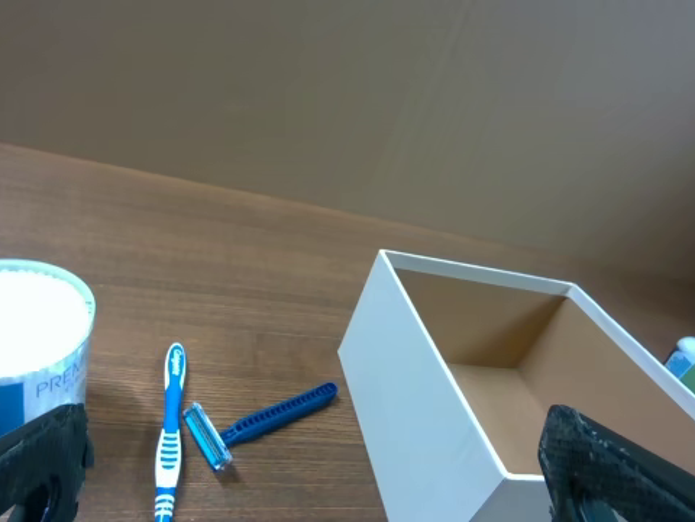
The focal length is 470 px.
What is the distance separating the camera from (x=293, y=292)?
1.464 feet

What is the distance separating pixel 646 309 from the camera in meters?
0.693

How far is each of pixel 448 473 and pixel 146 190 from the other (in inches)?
17.42

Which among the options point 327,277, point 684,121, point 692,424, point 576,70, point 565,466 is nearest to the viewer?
point 565,466

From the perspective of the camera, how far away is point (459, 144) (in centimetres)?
63.8

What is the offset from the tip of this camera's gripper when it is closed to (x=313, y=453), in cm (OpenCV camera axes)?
(-1.5, 8.9, 20.4)

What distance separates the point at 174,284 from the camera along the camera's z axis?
397mm

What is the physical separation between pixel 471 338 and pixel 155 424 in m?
0.265

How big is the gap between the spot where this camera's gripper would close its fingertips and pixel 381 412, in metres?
0.221

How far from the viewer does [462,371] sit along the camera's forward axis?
422 millimetres

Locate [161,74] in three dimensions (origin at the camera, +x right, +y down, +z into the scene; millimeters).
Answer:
(-208, -208, 512)

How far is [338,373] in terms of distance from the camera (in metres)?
0.370

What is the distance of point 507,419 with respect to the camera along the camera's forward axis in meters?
0.386

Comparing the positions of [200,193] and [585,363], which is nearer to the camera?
[585,363]

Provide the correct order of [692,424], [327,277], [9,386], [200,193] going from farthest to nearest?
1. [200,193]
2. [327,277]
3. [692,424]
4. [9,386]

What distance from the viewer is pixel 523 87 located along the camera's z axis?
2.013 feet

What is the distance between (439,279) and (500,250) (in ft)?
1.243

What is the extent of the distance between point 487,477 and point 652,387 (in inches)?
7.63

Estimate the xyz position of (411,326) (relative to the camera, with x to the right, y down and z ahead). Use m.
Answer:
(0.038, 0.040, 0.288)

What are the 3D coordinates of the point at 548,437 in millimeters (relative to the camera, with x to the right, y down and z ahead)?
(40, 35, 96)

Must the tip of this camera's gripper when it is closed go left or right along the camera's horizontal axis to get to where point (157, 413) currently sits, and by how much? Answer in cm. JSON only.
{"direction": "left", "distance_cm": 11.2}

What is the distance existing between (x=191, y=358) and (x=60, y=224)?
0.206 m

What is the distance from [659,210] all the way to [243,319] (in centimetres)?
71.4

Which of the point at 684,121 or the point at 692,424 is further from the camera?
the point at 684,121

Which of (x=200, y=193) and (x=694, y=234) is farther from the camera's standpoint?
(x=694, y=234)

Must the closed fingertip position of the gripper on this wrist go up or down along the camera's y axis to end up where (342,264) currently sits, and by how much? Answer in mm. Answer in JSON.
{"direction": "up", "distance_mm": 30}

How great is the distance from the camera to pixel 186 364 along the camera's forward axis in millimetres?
326
